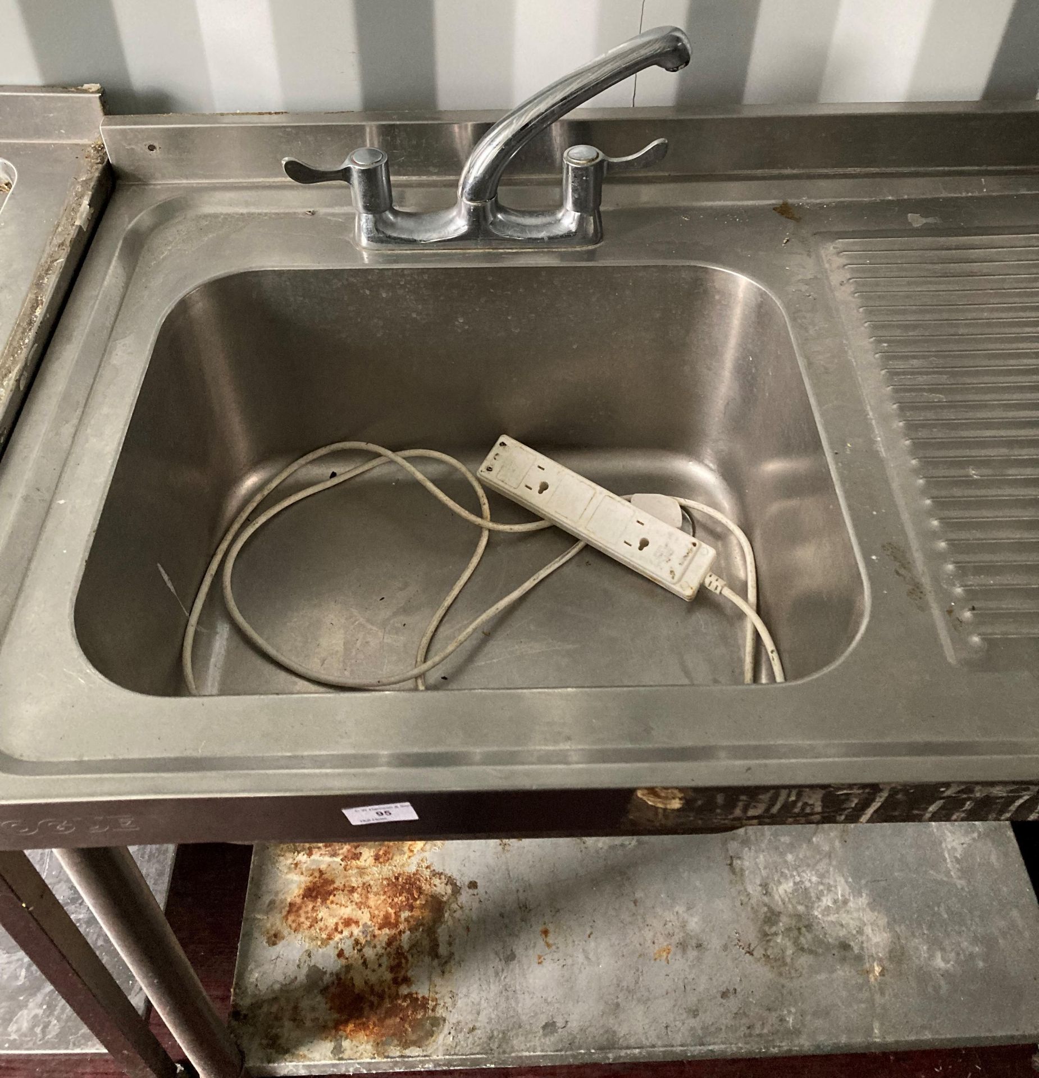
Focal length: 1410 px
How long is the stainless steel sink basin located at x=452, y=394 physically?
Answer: 0.581 m
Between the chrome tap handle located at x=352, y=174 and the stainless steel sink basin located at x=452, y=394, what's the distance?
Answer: 0.221 m
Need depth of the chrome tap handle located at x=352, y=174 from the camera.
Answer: 1.044 m
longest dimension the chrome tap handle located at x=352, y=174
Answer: 0.083 m
